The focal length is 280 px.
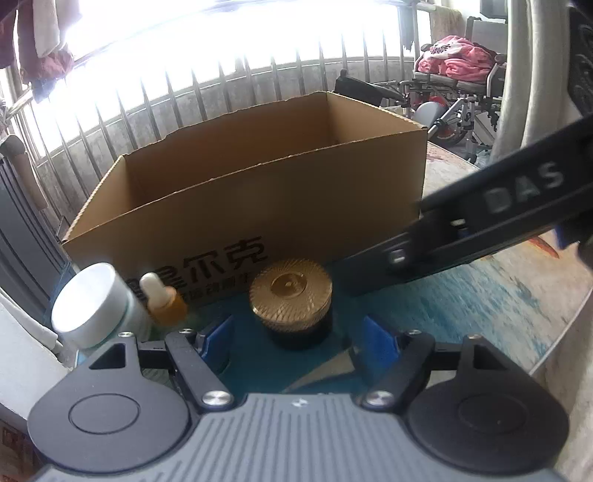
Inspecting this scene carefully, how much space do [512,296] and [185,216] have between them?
286 mm

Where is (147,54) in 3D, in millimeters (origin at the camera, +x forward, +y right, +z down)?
(1049, -796, -1067)

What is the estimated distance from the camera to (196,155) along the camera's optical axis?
14.18 inches

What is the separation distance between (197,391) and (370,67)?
187.5 cm

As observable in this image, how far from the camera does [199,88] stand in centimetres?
127.1

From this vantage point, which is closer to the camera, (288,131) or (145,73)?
(288,131)

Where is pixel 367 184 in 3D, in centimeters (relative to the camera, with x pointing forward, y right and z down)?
(20.9, 5.5, -5.5)

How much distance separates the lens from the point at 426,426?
0.049 meters

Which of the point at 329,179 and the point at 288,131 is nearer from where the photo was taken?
the point at 329,179

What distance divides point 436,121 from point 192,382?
3.426ft

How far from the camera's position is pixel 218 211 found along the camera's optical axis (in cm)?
18.5

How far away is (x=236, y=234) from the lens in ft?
0.658

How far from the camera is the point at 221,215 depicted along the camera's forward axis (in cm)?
18.7

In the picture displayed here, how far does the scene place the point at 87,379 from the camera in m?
0.057

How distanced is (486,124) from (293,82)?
1.065 metres

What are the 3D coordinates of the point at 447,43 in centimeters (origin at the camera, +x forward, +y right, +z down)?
(84.0, 67.1, -93.3)

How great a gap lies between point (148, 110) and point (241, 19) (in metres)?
0.723

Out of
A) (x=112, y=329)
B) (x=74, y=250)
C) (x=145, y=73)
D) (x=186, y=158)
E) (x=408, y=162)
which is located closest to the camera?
(x=112, y=329)

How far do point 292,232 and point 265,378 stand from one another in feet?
0.369

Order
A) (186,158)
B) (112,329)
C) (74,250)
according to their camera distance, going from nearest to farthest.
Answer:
(112,329) → (74,250) → (186,158)

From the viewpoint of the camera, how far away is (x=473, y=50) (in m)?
0.752

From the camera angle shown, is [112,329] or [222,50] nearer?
[112,329]

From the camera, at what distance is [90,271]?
0.133m
